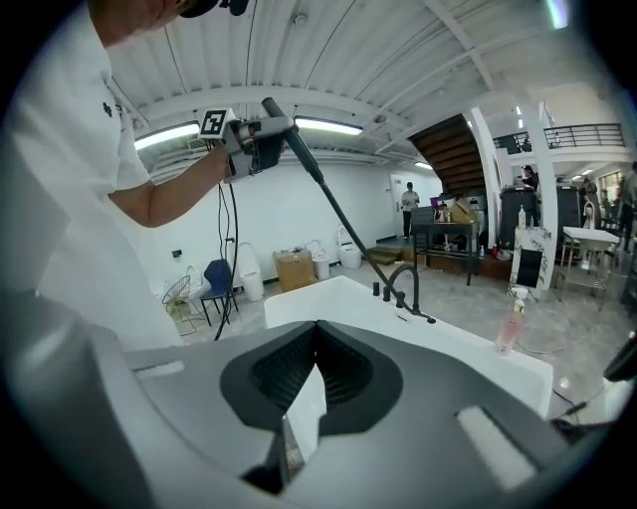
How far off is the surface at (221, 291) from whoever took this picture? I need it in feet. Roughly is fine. 6
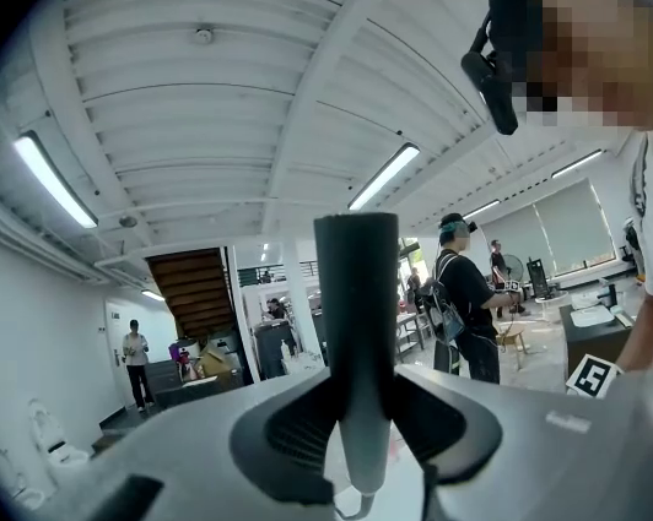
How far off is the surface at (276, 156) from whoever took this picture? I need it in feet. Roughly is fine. 6
